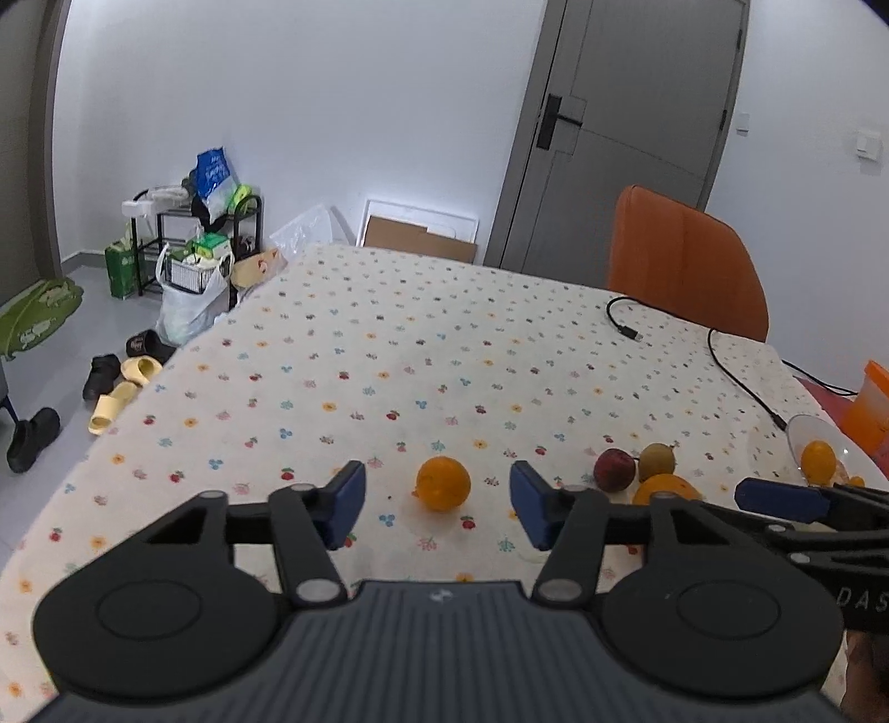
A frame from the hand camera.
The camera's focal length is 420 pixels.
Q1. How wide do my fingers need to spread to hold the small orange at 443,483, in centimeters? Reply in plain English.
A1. The small orange at 443,483 measures 2.6 cm across.

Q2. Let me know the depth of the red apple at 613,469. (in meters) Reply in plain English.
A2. From where the picture was taken, the red apple at 613,469 is about 0.214 m away.

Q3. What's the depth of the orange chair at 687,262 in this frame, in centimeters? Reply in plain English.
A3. From the lens, the orange chair at 687,262 is about 64.9 cm away.

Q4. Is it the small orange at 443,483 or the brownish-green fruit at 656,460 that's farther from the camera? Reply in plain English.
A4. Of the two, the small orange at 443,483 and the brownish-green fruit at 656,460, the farther is the brownish-green fruit.

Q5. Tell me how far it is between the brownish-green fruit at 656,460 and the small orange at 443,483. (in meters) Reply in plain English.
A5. The small orange at 443,483 lies at a distance from the brownish-green fruit at 656,460 of about 0.135 m.

